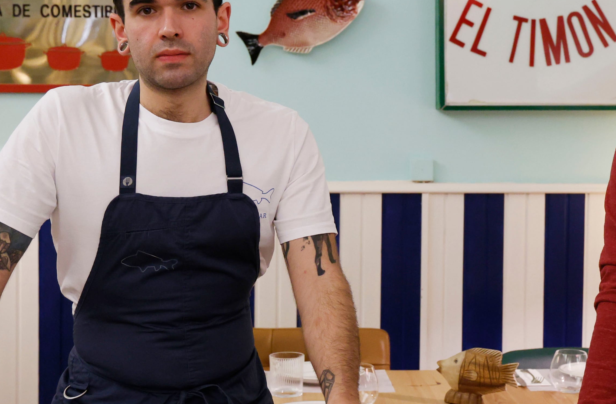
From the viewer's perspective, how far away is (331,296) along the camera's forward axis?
188 cm

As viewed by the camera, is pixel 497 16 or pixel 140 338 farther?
pixel 497 16

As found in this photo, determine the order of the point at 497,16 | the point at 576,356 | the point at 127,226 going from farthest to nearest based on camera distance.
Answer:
1. the point at 497,16
2. the point at 576,356
3. the point at 127,226

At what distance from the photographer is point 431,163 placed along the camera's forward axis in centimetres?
365

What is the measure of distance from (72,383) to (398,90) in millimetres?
2080

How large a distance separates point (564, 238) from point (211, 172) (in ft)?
6.96

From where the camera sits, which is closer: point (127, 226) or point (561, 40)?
point (127, 226)

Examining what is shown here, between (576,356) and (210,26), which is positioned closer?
(210,26)

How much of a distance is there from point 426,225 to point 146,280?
1.98 metres

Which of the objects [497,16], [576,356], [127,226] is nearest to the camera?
[127,226]

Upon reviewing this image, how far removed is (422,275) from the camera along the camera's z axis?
3.69 metres

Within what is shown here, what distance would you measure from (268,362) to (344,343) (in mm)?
1251

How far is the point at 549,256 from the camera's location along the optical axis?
367 cm

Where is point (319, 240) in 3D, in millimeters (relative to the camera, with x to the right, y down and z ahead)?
(24, 73, 1919)

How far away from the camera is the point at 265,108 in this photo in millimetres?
1966

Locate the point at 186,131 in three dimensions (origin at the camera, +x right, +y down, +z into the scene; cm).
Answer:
(-23, -13, 190)

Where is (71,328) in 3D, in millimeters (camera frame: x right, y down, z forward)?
(-867, 466, 3858)

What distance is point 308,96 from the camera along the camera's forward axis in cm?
368

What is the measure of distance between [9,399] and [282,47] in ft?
5.28

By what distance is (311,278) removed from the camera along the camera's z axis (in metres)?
1.90

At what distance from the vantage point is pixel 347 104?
3.68 meters

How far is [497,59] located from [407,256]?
0.81m

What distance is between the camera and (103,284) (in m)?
1.85
